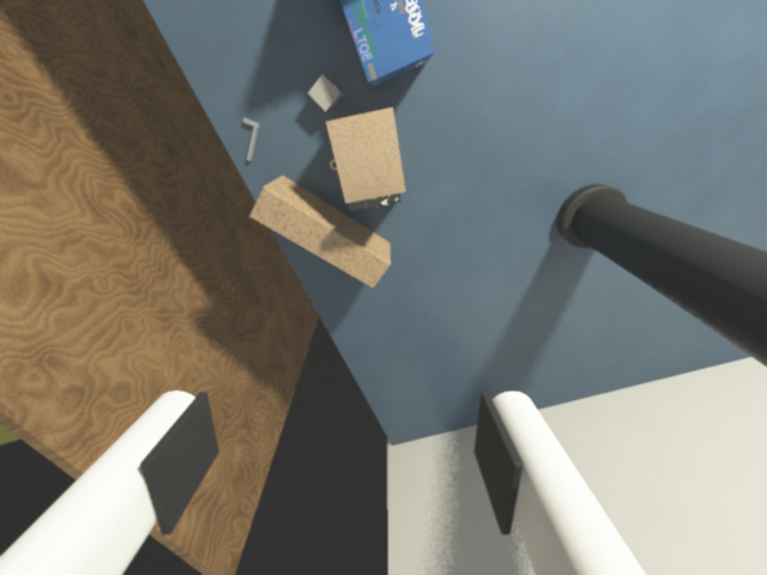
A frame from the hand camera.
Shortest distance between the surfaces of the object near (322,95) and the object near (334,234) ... 4.0 inches
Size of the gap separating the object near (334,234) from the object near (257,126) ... 1.7 inches
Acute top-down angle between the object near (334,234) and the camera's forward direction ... 57°
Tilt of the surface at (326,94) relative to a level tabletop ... 0°
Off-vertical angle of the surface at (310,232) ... 90°
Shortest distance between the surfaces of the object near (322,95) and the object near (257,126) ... 3.1 inches
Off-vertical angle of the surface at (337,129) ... 90°
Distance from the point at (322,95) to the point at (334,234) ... 6.4 inches
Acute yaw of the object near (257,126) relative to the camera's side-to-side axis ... 67°
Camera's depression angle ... 62°
